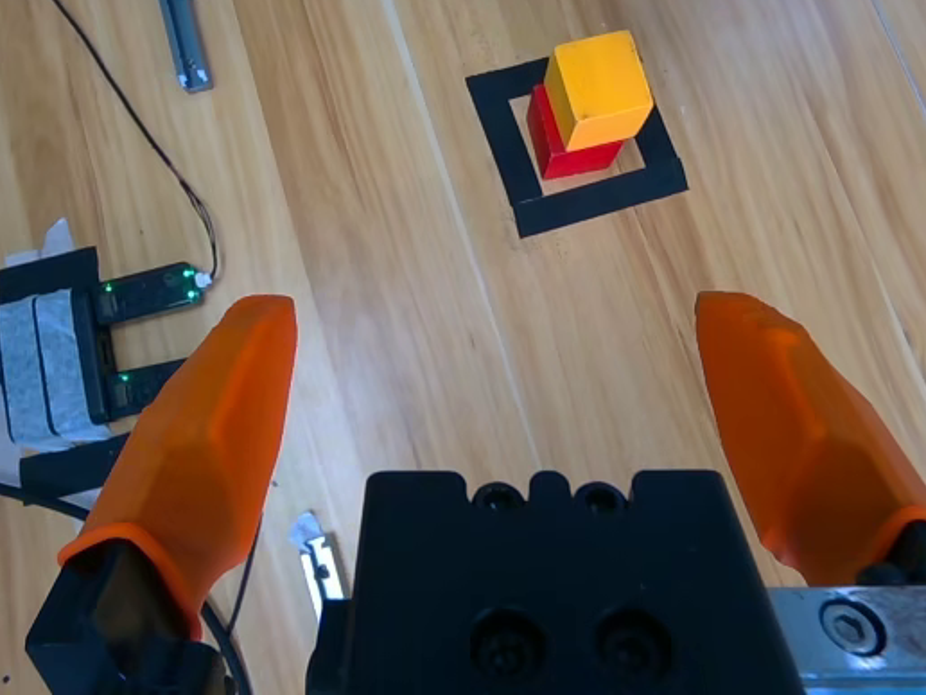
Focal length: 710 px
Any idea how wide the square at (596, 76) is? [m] 0.045 meters
